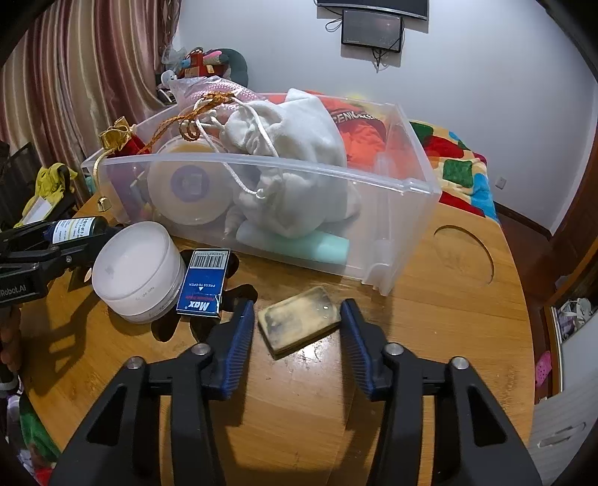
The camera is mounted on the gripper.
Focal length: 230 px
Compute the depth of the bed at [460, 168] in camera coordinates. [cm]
50.6 cm
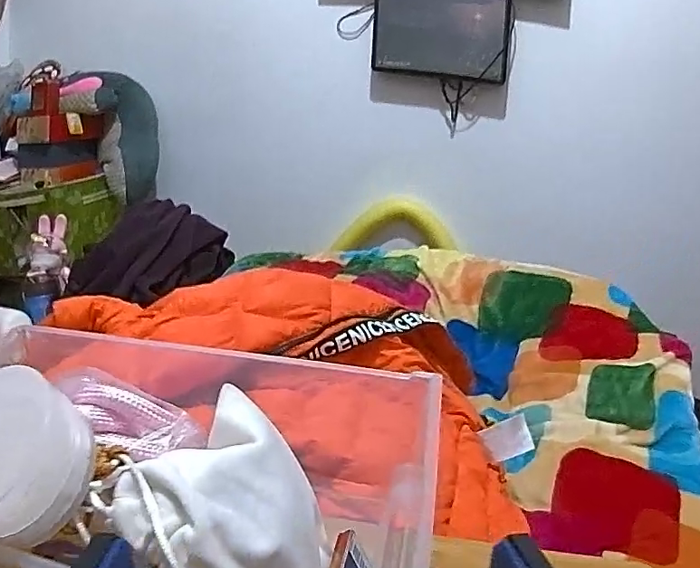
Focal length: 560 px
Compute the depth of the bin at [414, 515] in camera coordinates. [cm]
19.3 cm
